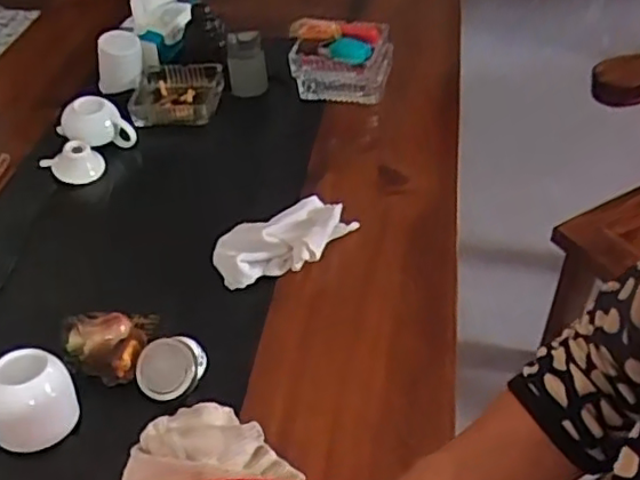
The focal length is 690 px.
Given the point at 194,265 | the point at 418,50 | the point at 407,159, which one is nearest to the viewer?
the point at 407,159

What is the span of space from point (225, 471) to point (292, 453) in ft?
0.197

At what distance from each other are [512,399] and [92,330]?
0.408 m

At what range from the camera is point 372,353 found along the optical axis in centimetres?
65.3

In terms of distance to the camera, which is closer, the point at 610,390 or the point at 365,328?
the point at 610,390

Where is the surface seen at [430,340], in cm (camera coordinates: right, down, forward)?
(10.5, 9.5, 66.3)

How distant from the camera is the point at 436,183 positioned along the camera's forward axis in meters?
0.842

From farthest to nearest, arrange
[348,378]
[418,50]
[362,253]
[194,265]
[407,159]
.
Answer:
[418,50], [194,265], [407,159], [362,253], [348,378]

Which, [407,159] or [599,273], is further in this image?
[599,273]

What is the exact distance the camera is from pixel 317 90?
0.973 metres

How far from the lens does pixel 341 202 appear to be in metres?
0.769

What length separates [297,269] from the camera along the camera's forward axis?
2.401 feet

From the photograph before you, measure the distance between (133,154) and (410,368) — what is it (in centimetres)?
52.0

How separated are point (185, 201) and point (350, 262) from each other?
0.345 m

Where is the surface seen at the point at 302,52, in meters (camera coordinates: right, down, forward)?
(-0.025, -0.260, 0.953)

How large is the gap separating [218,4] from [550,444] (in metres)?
0.992

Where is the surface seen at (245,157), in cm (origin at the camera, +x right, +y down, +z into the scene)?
(-11.3, -12.5, 103.3)

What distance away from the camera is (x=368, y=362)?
2.115 feet

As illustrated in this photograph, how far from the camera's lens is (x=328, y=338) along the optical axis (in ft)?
2.185

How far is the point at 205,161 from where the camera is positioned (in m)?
1.005

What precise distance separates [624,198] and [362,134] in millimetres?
573

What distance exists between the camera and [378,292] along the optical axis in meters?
0.716

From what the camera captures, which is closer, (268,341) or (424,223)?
(268,341)
